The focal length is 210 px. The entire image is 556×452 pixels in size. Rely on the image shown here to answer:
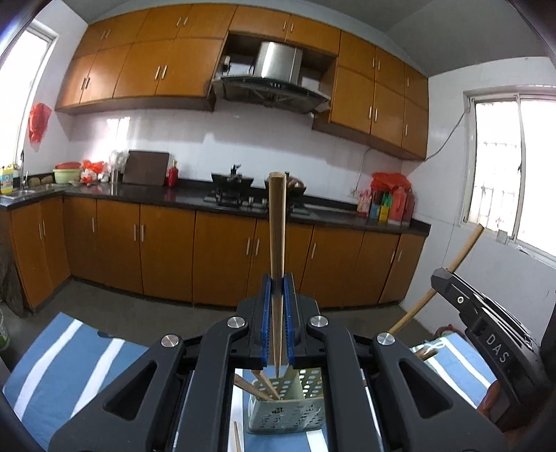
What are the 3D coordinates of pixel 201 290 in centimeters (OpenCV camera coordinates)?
(-52.0, 44.6, 137.0)

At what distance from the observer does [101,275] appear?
118.7 cm

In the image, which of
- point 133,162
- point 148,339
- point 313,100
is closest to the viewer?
point 148,339

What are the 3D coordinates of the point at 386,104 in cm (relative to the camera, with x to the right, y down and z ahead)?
(96.1, -106.1, 148.2)

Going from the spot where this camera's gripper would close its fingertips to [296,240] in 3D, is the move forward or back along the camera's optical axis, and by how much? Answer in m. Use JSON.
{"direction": "forward", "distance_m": 1.273}

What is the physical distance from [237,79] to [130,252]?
1371mm

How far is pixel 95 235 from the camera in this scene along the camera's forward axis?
43.57 inches

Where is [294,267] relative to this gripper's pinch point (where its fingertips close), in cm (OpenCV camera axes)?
(11.6, 25.2, 132.1)

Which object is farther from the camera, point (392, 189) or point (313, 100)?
point (392, 189)

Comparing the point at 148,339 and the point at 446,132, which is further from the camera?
the point at 446,132

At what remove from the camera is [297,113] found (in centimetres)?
173.6

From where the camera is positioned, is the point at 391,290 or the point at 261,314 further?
the point at 391,290

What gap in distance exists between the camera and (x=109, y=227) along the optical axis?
1.122m

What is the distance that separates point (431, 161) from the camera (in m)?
1.634

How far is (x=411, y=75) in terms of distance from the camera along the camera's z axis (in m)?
1.439

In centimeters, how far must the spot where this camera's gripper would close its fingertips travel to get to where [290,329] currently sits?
5.5

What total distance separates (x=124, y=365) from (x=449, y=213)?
7.059 feet

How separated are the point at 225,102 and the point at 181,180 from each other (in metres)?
0.772

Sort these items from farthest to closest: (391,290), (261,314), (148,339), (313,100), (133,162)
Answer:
(391,290) > (133,162) > (313,100) > (148,339) > (261,314)

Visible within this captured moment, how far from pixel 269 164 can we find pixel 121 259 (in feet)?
4.624

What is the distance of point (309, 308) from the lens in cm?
9.0

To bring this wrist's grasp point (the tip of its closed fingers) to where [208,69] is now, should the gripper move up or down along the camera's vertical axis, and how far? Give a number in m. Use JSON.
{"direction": "up", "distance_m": 1.145}

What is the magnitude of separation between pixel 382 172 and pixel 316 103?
1.045 metres

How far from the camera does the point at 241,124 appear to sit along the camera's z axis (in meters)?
1.672

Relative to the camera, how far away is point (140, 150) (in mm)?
1539

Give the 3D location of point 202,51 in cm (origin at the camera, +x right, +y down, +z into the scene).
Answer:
(-54.7, -127.9, 111.5)

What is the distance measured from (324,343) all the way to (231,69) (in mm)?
2067
